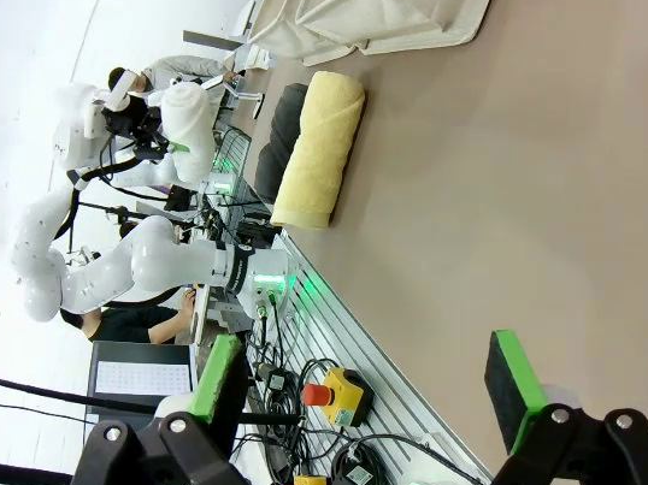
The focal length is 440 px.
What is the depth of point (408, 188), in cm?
45.3
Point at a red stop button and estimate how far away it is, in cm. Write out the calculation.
Pixel: (319, 392)
Endpoints: (301, 394), (333, 394)
Size in pixels = 333 - 301 = 32 px
Physical size ≈ 5.1 cm
Depth = focal length × physical size / size in pixels = 440 × 5.1 / 32 = 70.1 cm
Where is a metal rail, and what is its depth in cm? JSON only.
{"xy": [337, 356], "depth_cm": 81.6}
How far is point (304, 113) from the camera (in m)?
0.57
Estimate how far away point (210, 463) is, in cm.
7.7
